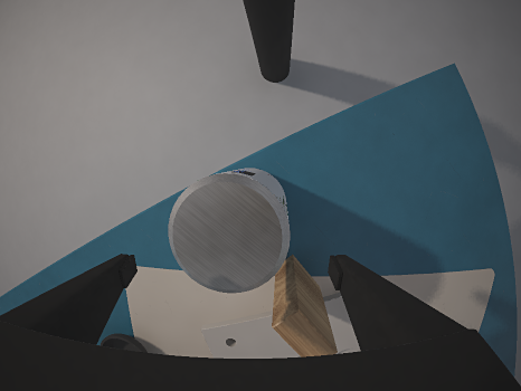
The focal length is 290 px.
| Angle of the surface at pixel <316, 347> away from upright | 90° |
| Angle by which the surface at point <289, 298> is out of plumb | 0° |
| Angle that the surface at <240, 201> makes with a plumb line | 90° |
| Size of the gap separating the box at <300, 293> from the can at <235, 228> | 29 mm |
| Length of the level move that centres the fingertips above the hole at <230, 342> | 142 mm |
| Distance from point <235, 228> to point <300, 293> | 80 mm |
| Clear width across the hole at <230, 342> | 11 mm |
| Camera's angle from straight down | 8° |
